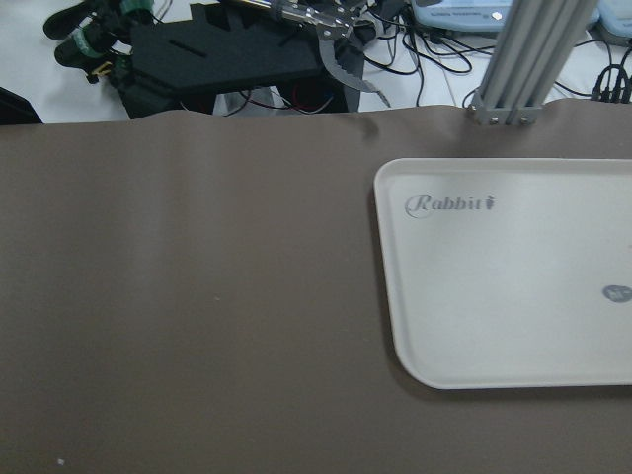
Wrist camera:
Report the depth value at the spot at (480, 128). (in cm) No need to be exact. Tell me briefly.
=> In camera coordinates, the spot at (480, 128) has a depth of 47 cm.
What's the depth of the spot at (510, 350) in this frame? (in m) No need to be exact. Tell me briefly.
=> From the viewpoint of this photo, the spot at (510, 350) is 0.36 m away.
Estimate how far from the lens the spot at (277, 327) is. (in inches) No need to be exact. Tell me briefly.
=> From the viewpoint of this photo, the spot at (277, 327) is 14 in away.
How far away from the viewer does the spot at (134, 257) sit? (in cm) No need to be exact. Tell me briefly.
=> Looking through the camera, the spot at (134, 257) is about 39 cm away.
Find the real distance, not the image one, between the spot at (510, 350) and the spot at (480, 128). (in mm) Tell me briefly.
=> The distance from the spot at (510, 350) to the spot at (480, 128) is 232 mm.
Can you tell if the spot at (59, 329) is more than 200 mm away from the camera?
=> Yes
